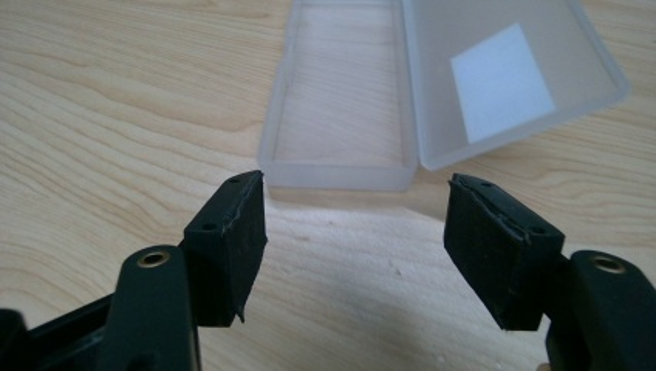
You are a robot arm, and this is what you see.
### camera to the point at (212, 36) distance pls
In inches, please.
Roughly 9.2 in

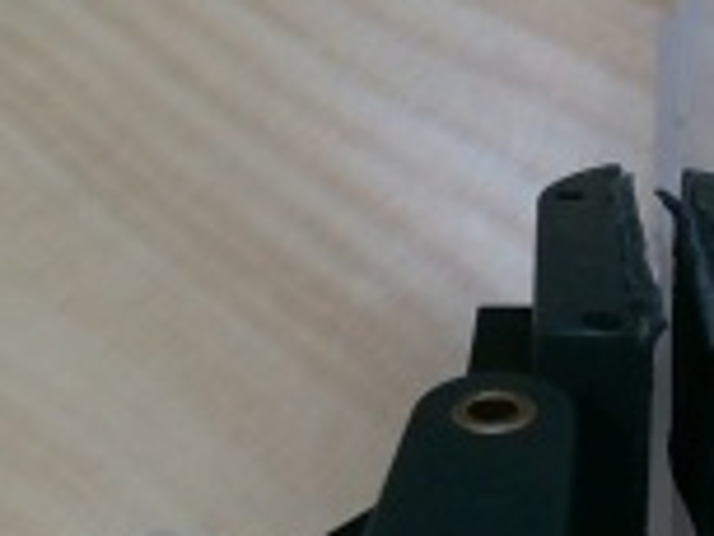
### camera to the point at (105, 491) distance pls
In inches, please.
Roughly 4.8 in

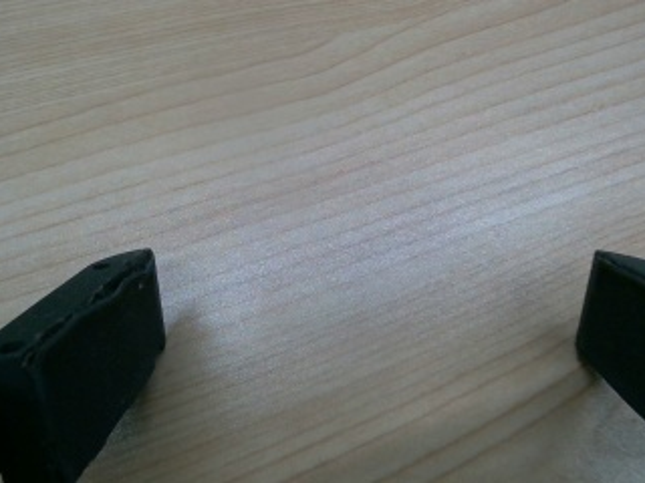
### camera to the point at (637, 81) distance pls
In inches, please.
Roughly 5.2 in

